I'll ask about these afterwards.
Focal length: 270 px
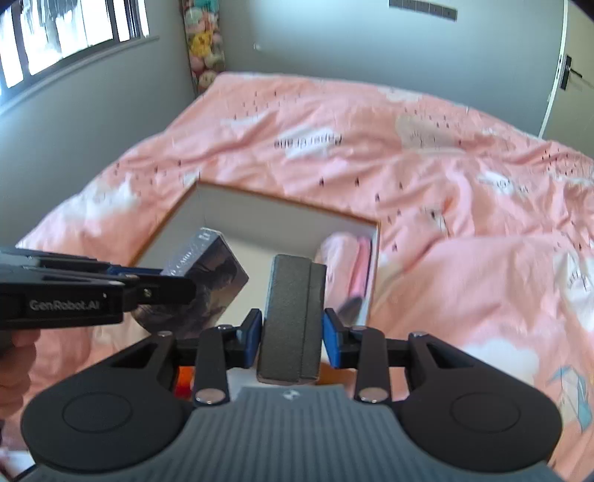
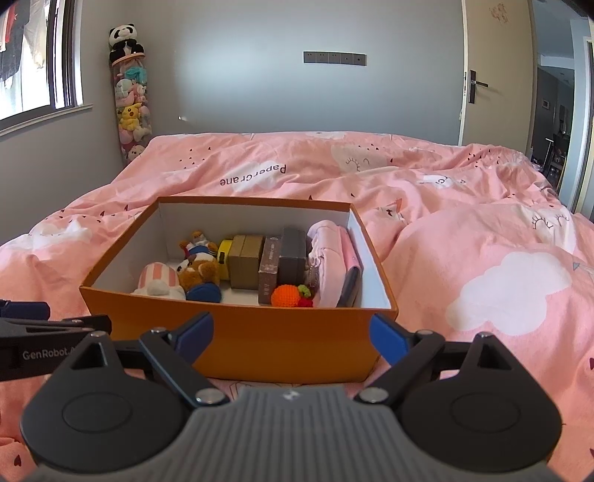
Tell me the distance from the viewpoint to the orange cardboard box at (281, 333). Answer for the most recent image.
Around 229 millimetres.
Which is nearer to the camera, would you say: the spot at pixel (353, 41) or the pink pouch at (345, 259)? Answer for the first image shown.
The pink pouch at (345, 259).
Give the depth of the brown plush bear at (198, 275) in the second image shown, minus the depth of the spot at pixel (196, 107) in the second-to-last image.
-570 millimetres.
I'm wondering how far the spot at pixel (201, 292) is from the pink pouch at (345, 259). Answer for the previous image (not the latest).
Around 233 millimetres.
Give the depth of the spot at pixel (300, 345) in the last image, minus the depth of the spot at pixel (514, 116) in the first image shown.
-1023 millimetres.
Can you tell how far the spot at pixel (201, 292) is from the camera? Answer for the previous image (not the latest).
Around 188 millimetres.
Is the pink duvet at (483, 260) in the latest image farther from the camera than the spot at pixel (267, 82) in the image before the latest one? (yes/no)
No.
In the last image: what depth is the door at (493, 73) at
Around 1340 millimetres.
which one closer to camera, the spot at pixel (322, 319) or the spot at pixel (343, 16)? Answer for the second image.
The spot at pixel (322, 319).
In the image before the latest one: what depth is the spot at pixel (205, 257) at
Around 190 millimetres.
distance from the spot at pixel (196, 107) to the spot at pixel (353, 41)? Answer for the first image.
Around 1231 millimetres.
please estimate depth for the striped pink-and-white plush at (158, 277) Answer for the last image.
Around 302 millimetres.
